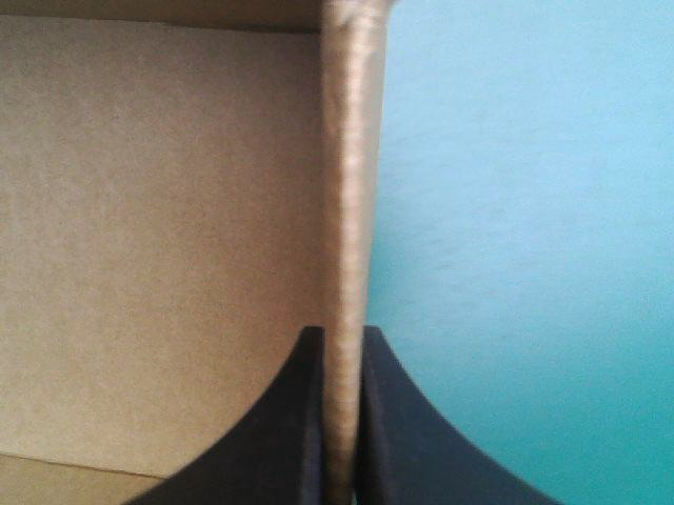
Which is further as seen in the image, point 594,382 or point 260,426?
point 594,382

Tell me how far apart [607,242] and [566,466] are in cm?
10.9

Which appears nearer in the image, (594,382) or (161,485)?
(161,485)

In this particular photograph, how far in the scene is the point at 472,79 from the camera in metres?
0.231

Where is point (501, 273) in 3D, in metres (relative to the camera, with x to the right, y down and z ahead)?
(0.077, 0.021, 0.241)

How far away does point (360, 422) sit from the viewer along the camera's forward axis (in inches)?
3.59

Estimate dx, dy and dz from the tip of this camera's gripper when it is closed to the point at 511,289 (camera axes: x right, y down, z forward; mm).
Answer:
(80, -3, 120)

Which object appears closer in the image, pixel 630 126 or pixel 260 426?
pixel 260 426

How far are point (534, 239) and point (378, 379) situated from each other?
170 millimetres

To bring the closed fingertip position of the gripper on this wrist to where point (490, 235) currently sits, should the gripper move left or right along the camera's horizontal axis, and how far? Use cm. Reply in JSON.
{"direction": "right", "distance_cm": 7.0}

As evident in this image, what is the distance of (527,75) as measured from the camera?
9.11 inches

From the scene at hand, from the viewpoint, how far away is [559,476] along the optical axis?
251 millimetres

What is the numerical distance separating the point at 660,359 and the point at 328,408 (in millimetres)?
224

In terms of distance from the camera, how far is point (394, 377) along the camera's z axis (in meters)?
0.095

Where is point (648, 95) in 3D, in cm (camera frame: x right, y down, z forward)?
(13.9, -5.9, 23.3)

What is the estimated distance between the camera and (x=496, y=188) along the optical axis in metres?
0.237

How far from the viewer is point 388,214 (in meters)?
0.237

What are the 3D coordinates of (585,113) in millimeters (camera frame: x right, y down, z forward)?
(111, -51, 234)

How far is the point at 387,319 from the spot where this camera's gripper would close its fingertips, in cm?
12.3

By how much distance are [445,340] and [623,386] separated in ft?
0.285

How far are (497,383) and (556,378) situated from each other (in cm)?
2.8

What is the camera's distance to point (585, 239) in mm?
240

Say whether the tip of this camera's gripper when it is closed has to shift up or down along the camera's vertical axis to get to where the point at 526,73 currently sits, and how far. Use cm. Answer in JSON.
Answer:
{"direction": "up", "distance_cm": 10.1}

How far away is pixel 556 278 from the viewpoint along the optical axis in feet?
0.793

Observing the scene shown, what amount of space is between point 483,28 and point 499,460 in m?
0.199
